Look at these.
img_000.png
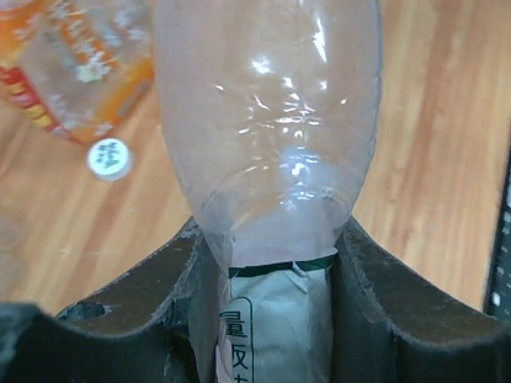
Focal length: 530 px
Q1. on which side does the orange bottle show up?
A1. left

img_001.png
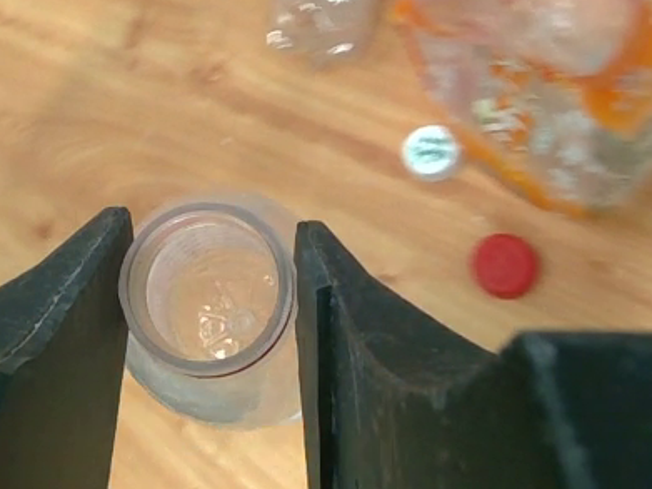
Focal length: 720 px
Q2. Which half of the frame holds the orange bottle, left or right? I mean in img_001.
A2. right

